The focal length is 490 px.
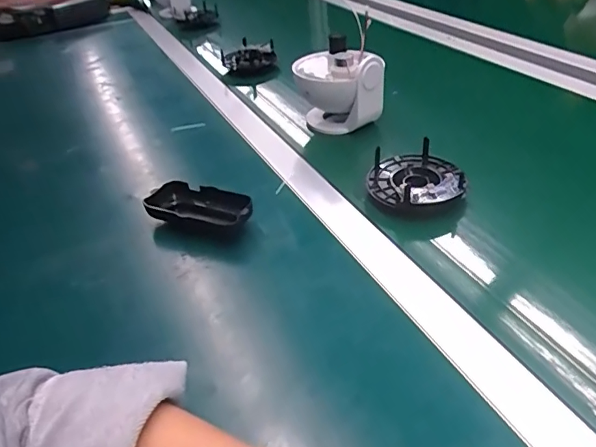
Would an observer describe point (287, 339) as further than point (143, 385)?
Yes

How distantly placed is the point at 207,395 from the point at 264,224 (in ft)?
0.653

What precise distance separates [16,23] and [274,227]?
116.1 centimetres

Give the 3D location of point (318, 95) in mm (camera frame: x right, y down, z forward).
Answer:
(27, -165, 626)

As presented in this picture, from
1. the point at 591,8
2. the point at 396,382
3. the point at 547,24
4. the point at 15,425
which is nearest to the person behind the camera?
the point at 15,425

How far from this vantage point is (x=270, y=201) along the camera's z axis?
0.529m

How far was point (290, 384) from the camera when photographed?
13.59 inches

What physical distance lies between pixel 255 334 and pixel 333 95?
0.352 m

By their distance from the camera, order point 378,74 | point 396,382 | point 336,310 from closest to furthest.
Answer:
point 396,382, point 336,310, point 378,74

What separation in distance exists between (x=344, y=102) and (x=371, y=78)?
0.154 feet

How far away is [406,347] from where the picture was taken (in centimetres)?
35.3

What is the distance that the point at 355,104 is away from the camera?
0.594m

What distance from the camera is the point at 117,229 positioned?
476 mm

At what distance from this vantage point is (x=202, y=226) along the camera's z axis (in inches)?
19.03

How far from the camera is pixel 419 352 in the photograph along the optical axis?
1.138 feet

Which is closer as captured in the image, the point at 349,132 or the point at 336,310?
the point at 336,310

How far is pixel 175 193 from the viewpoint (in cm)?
51.9

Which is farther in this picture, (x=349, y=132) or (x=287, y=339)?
(x=349, y=132)

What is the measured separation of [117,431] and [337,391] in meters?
0.158

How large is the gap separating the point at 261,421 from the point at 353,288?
13.0 cm

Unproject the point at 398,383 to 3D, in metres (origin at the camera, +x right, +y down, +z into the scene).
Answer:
(0.069, 0.111, 0.337)

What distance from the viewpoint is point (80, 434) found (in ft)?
0.774

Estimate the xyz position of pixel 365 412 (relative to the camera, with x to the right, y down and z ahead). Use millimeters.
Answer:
(46, 127, 328)
